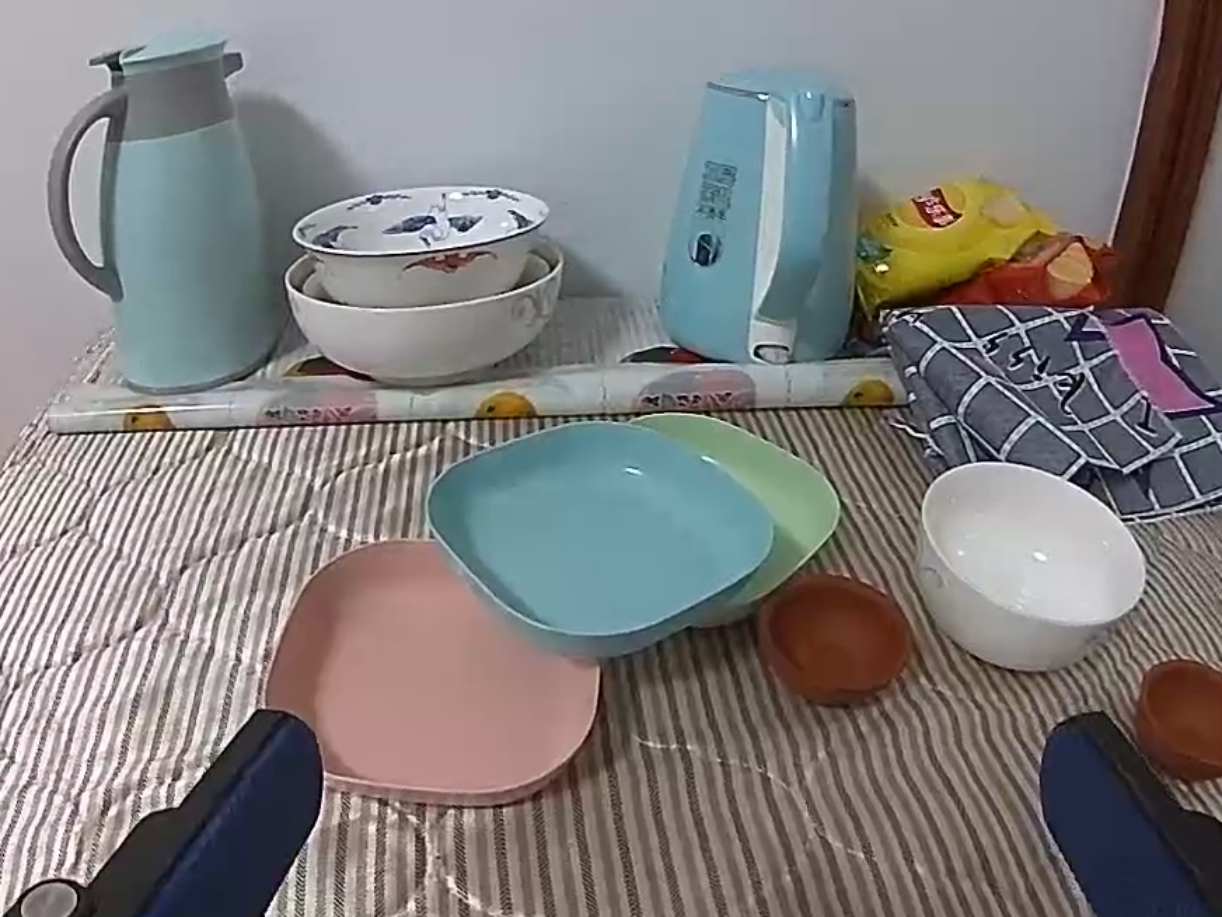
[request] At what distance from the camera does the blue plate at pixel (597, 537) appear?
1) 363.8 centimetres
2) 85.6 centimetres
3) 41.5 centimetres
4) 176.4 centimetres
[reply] 3) 41.5 centimetres
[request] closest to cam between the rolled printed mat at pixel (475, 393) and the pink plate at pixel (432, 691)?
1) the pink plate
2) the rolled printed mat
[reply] 1) the pink plate
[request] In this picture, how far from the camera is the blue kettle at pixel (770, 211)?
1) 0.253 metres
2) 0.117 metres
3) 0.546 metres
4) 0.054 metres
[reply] 3) 0.546 metres
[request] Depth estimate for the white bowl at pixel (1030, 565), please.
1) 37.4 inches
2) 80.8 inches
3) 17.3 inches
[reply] 3) 17.3 inches
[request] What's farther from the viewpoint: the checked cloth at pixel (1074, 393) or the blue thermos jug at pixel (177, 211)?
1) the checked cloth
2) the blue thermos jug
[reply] 1) the checked cloth
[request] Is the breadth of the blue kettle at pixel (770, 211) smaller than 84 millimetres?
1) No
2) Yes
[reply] 1) No
